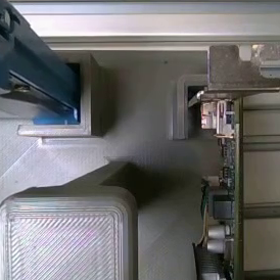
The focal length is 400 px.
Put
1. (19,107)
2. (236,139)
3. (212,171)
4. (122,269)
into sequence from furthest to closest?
(212,171), (19,107), (236,139), (122,269)

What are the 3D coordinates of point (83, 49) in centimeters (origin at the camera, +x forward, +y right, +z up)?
(23.3, -3.1, 5.1)

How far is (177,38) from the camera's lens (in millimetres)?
231

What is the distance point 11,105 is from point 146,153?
0.282 feet

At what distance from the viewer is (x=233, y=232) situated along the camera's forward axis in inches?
5.90

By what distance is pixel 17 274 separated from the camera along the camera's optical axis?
85 mm

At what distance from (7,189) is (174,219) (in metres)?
0.093

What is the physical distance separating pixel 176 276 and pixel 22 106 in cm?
12.7

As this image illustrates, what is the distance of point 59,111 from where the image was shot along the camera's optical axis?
0.186 meters

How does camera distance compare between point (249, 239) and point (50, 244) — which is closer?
point (50, 244)

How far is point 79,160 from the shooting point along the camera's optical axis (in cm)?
22.8

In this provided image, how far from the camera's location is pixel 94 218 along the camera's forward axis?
84 millimetres

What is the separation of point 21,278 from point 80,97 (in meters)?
0.114

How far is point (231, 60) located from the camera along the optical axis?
0.335 feet

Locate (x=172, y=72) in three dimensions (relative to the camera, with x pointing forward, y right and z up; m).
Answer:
(0.228, 0.019, 0.038)

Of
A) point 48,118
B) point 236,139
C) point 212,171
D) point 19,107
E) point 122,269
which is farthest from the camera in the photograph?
point 212,171

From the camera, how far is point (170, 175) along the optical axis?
0.226 metres

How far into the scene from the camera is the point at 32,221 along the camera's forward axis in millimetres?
85

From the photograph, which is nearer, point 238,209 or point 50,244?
point 50,244

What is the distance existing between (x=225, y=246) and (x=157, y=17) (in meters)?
0.137

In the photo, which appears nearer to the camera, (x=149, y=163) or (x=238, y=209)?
(x=238, y=209)

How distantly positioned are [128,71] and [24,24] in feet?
0.380

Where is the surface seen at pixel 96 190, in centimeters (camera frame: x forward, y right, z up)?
(9.4, -1.0, -1.2)
